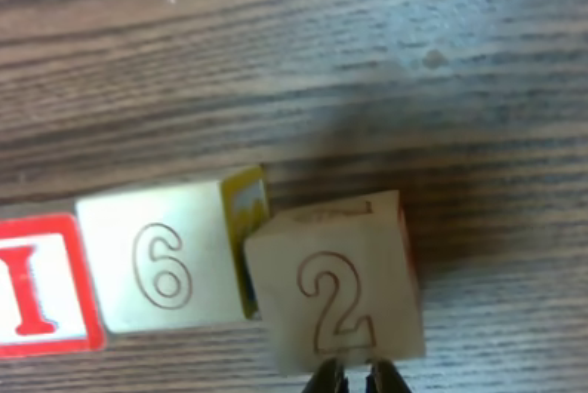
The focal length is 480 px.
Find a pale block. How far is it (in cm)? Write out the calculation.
Location: (331, 264)
Edges: (258, 300), (413, 272)
Apparent span = sqrt((413 - 258)**2 + (300 - 272)**2) = 158 px
Physical span ~ 3.0 cm
Depth = focal length * physical span / apparent span = 480 * 3.0 / 158 = 9.1 cm
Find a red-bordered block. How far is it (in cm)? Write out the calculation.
Location: (21, 257)
Edges: (10, 220), (44, 353)
Apparent span = sqrt((44 - 10)**2 + (353 - 220)**2) = 137 px
Physical span ~ 2.9 cm
Depth = focal length * physical span / apparent span = 480 * 2.9 / 137 = 10.2 cm
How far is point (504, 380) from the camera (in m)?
0.12
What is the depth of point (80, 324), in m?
0.10
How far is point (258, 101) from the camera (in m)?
0.12
